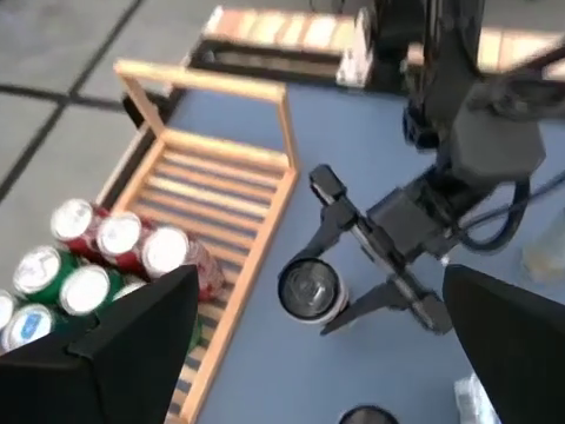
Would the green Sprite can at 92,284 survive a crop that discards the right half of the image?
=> yes
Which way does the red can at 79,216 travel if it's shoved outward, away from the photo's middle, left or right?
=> left
